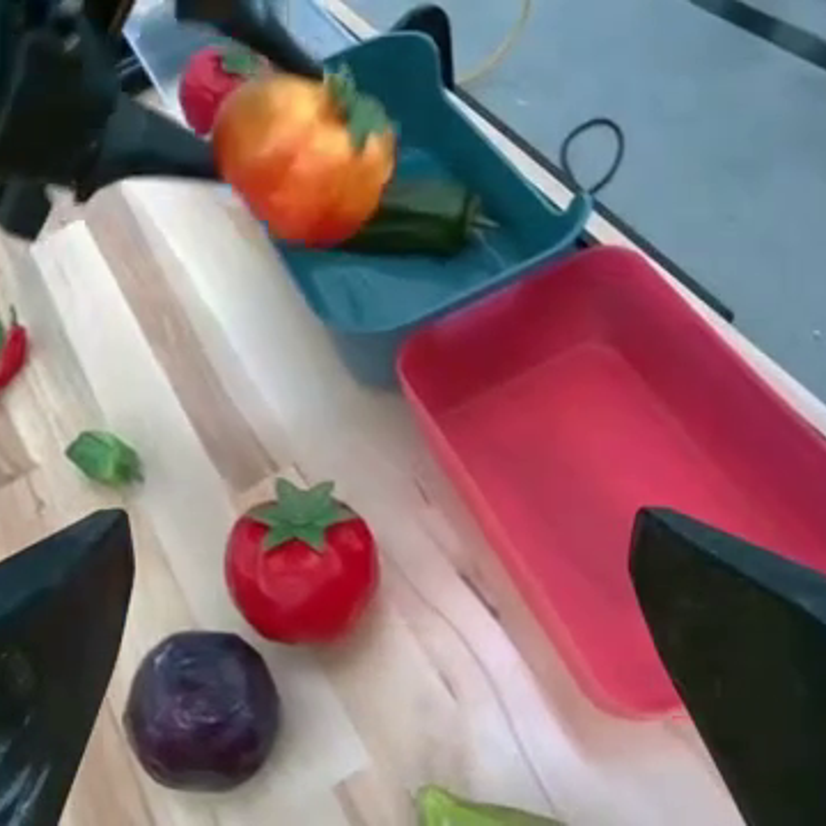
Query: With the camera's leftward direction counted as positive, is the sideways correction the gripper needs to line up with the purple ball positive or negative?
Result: Positive.
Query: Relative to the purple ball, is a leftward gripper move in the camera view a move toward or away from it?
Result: Toward.
